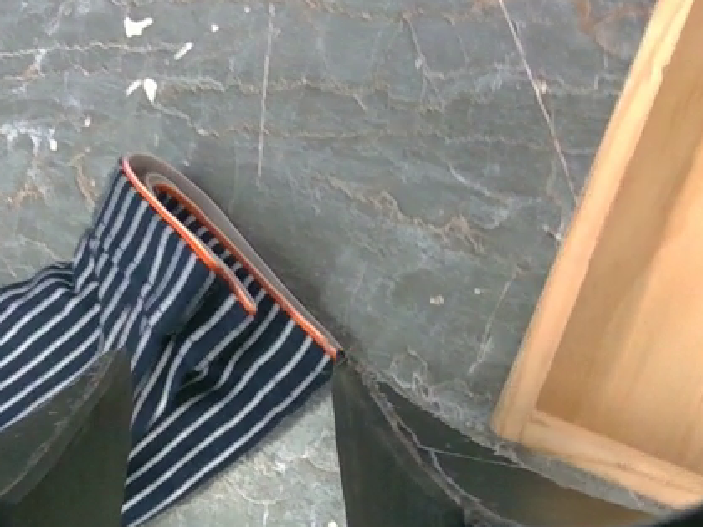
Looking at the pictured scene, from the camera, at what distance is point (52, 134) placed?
253 mm

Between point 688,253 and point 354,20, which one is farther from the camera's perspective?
point 354,20

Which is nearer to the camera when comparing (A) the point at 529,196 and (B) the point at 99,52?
(A) the point at 529,196

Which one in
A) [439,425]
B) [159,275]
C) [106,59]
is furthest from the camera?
[106,59]

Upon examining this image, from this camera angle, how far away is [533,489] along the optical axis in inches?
3.27

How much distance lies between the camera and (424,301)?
0.719ft

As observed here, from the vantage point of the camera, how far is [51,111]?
25.4 centimetres

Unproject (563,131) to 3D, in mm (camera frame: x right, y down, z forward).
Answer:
(59, -38, 219)

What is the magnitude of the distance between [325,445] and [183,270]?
69 millimetres

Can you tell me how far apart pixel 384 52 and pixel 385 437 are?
16.2 cm

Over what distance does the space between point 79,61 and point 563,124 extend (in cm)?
16.6

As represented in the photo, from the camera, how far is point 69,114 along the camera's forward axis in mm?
253

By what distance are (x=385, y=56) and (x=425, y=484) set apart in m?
0.17

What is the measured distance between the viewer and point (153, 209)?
201 mm

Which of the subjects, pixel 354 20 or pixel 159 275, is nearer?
pixel 159 275

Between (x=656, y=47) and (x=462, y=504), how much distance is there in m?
0.13

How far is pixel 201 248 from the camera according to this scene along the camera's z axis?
19.3 cm

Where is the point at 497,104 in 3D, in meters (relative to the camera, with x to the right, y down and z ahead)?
(0.042, -0.047, 0.224)

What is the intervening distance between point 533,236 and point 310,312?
0.07m

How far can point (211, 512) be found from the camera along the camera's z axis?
222 millimetres

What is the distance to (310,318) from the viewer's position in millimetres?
218

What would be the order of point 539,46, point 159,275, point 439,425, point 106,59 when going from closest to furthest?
1. point 439,425
2. point 159,275
3. point 539,46
4. point 106,59

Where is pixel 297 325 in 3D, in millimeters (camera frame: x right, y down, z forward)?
(-16, 18, 211)
